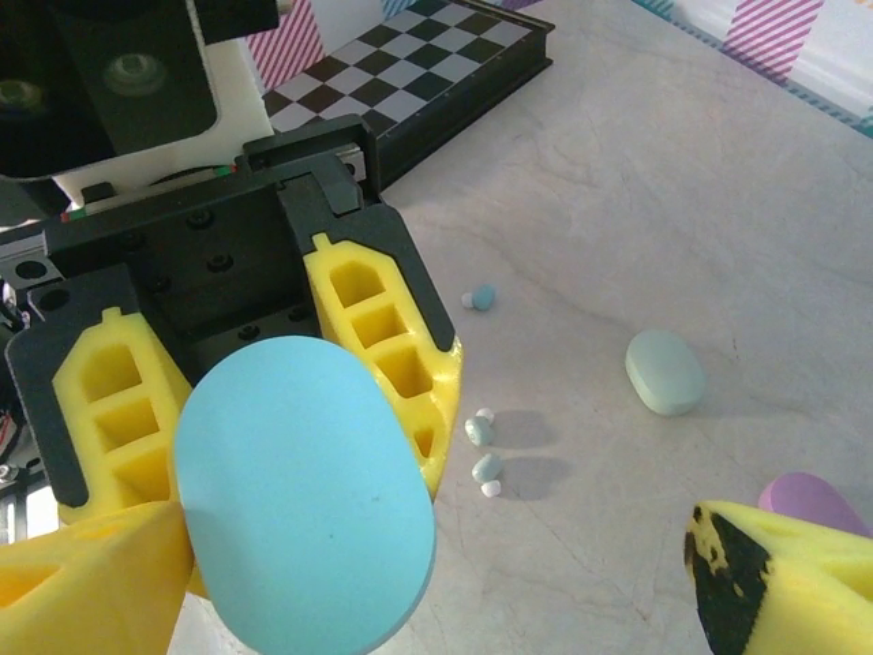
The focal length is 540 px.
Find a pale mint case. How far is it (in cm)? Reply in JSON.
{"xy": [664, 371], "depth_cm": 35.2}
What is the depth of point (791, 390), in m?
0.360
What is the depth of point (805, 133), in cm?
49.8
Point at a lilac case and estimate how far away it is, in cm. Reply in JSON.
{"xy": [805, 498], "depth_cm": 29.8}
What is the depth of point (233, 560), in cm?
8.6
